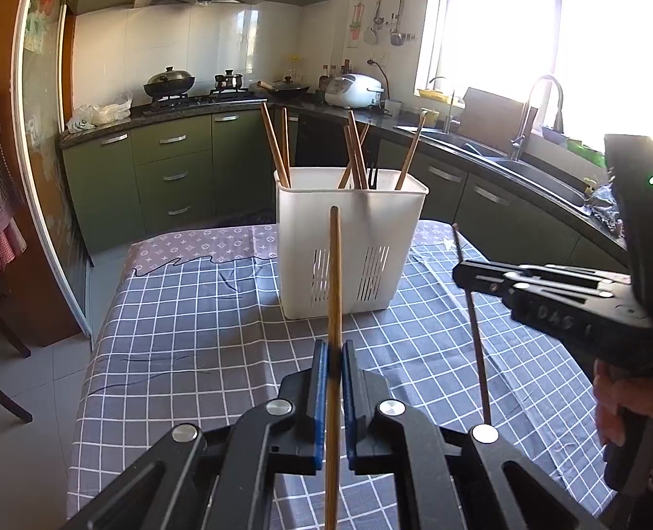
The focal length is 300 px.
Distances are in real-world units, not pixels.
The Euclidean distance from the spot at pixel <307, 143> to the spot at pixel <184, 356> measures 55.9 inches.
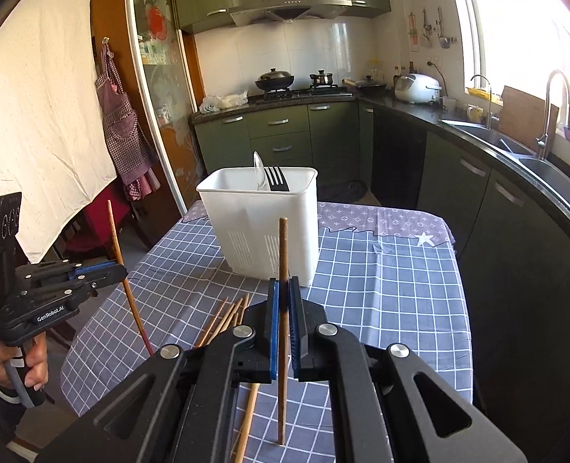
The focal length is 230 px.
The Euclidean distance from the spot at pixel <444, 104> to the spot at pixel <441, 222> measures 50.1 inches.
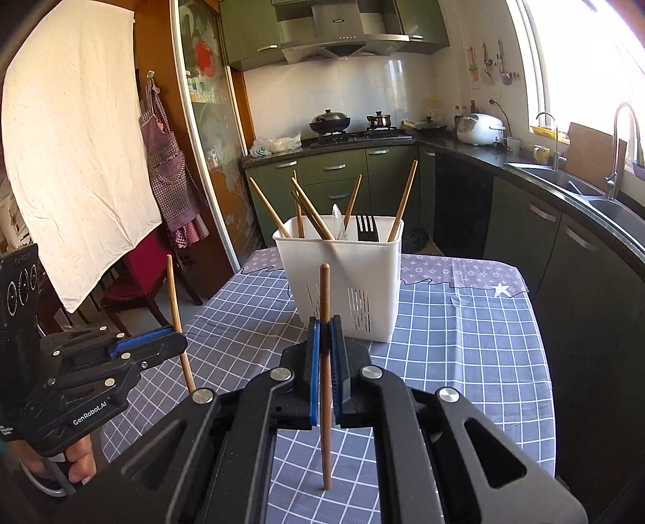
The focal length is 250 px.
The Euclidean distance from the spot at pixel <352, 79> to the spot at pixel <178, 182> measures 65.7 inches.
